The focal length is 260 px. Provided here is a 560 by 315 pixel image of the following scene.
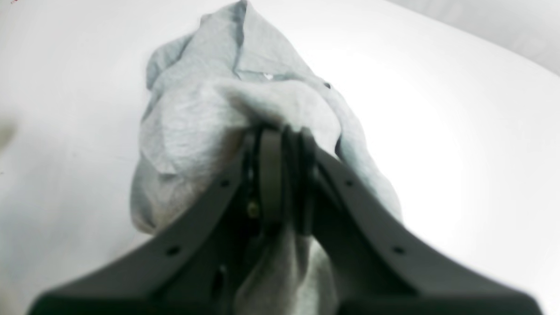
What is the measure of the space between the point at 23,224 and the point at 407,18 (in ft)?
1.967

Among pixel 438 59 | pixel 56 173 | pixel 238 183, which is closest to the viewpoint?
pixel 238 183

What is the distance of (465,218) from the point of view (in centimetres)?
28.9

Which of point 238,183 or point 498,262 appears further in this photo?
point 498,262

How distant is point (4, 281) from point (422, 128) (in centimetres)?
46.1

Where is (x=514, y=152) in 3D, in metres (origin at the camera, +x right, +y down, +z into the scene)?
(0.327, -0.007, 0.345)

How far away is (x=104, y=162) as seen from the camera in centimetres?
26.6

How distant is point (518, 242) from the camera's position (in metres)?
0.284

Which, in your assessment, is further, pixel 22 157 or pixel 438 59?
pixel 438 59

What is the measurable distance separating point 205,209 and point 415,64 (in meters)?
0.434

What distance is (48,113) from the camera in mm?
282

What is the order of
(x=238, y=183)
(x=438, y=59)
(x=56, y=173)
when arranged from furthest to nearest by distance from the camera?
(x=438, y=59), (x=56, y=173), (x=238, y=183)

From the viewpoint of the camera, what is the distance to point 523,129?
36.8 centimetres

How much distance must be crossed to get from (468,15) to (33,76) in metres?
0.683

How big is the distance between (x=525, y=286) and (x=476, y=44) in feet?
1.322

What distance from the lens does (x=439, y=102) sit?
1.213ft

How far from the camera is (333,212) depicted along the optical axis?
7.9 cm

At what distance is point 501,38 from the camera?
18.72 inches

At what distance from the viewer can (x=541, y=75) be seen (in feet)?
1.437

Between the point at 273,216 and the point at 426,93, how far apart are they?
37.3 cm

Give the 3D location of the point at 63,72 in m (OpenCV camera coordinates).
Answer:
(-0.257, -0.101, 0.309)

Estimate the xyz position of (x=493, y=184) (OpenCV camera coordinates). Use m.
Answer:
(0.272, 0.034, 0.317)
